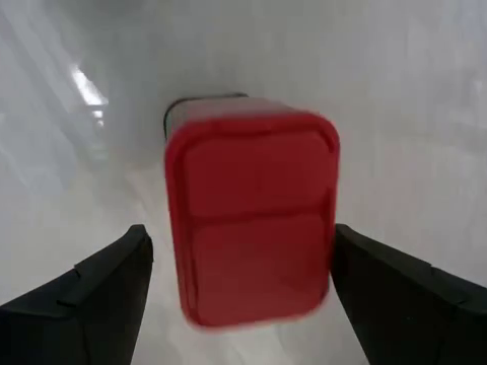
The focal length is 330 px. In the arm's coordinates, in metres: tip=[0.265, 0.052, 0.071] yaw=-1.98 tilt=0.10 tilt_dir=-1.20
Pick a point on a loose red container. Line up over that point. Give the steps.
Loose red container: pixel (252, 219)
Going straight down, the gripper lands at: (239, 244)
Error right in the picture ≈ 0.000 m
Error up in the picture ≈ 0.017 m
Picture right, in the arm's axes = (cos(yaw), sin(yaw)) = (cos(-1.98), sin(-1.98)) = (-0.398, -0.917)
Picture up, in the arm's axes = (-sin(yaw), cos(yaw)) = (0.917, -0.398)
Move = error right × picture right + error up × picture up = 0.000 × (-0.398, -0.917) + 0.017 × (0.917, -0.398) = (0.016, -0.007) m
Goal = tip + move = (0.265, 0.052) + (0.016, -0.007) = (0.281, 0.045) m
Length of the move = √(0.016² + (-0.007)²) = 0.017 m
Lined up already (within 0.02 m)? 0.017 < 0.02, so yes
